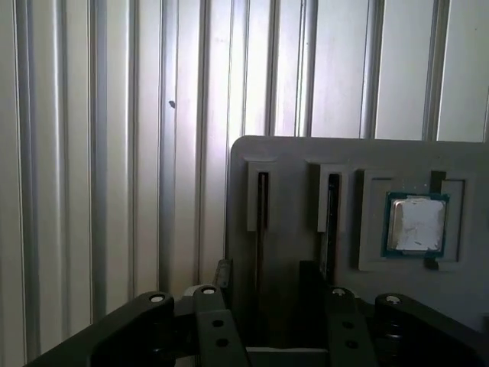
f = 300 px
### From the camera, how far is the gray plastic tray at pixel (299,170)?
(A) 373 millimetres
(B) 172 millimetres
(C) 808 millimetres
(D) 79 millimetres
B

